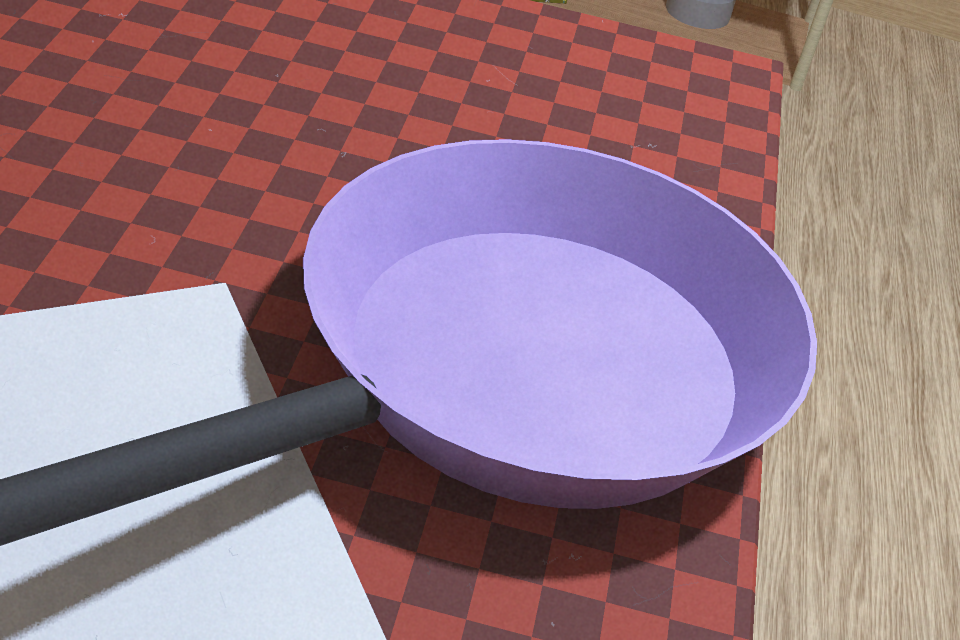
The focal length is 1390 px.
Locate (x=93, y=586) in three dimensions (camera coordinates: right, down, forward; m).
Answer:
(-0.147, 0.101, 0.530)

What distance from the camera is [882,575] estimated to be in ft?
4.972

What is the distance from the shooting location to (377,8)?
2.978 feet

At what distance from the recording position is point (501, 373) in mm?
654

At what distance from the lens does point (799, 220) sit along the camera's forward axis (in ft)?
6.608

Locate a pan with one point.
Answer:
(506, 338)

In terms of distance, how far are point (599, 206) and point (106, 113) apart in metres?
0.276

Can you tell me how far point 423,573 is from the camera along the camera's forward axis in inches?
22.14

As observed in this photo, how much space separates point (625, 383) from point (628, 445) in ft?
0.136

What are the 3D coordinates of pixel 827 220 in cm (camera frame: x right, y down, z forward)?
(50.5, -14.5, 202.6)

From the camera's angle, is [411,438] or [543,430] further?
[543,430]

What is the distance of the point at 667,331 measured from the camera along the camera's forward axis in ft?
2.290

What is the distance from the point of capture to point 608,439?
24.90 inches

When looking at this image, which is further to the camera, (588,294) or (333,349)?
(588,294)

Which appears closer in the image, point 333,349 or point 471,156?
point 333,349

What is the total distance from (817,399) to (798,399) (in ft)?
3.754

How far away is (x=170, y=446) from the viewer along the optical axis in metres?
0.509

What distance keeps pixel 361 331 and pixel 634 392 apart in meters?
0.132
